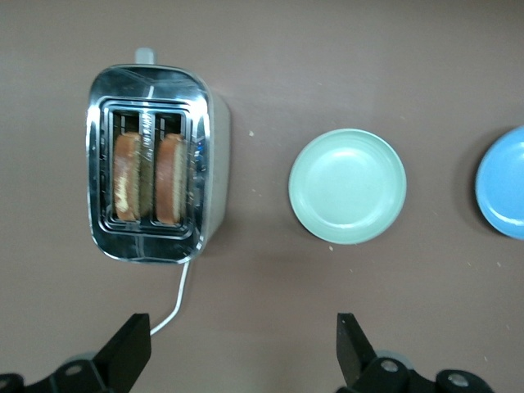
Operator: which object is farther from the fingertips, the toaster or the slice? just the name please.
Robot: the toaster
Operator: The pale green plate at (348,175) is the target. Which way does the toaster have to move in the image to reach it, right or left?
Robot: right
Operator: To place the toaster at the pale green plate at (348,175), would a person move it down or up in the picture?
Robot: down
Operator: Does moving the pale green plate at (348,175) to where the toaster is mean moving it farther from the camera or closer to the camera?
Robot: closer
